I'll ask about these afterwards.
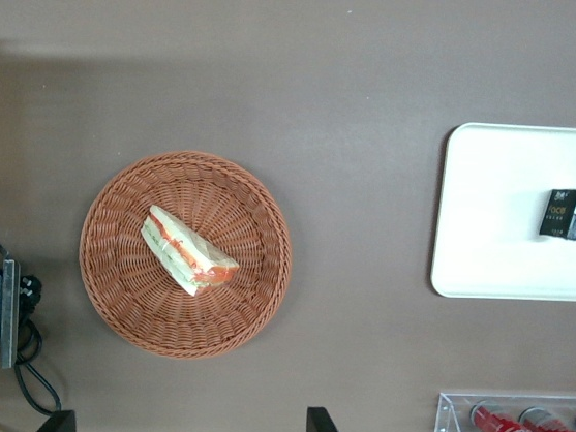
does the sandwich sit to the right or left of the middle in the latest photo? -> left
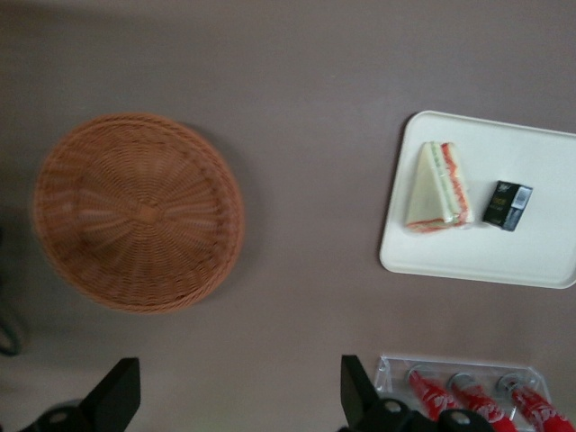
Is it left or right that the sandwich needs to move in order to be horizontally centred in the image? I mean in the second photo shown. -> left
